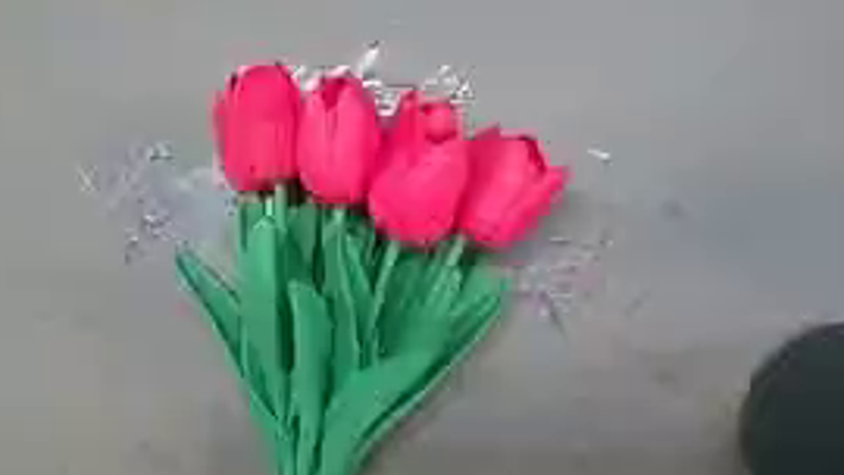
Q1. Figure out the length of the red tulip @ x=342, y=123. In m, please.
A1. Roughly 0.055m at its longest.

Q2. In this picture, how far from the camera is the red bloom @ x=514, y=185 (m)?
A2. Looks like 0.506m.

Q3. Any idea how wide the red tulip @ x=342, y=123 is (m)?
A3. Something like 0.034m.

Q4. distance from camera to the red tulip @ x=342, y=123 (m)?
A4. Somewhere near 0.505m.

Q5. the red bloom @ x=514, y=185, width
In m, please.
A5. I'd put it at 0.036m.

